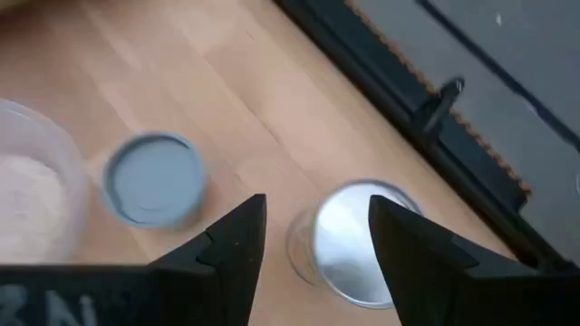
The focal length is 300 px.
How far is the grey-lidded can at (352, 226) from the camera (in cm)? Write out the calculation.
Actual size: about 6.0 cm
Edges: (334, 289), (366, 179)
Size in pixels = sqrt((366 - 334)^2 + (289 - 179)^2) = 115 px
Distance from the camera = focal length * actual size / size in pixels = 300 * 6.0 / 115 = 15.7 cm
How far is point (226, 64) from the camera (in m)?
0.284
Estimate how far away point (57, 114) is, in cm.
24.6
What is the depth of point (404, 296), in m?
0.082
